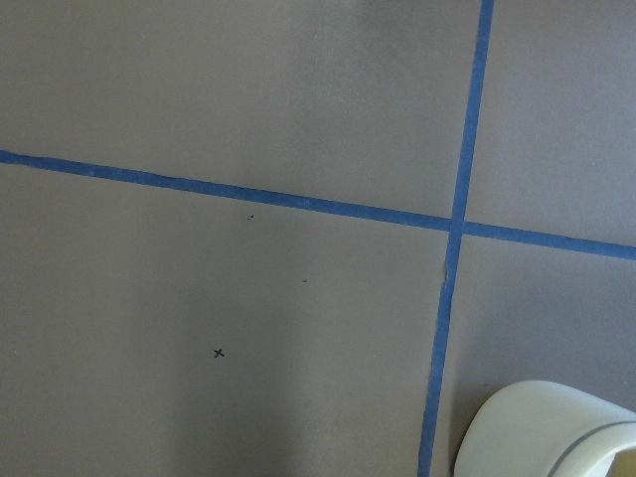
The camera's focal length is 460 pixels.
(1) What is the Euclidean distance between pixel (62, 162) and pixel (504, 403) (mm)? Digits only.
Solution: 375
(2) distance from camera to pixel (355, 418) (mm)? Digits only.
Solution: 351
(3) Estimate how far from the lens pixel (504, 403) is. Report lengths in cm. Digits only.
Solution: 32
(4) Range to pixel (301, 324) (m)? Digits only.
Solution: 0.35
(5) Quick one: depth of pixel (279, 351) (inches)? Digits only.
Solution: 14
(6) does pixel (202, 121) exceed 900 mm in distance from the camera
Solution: No.
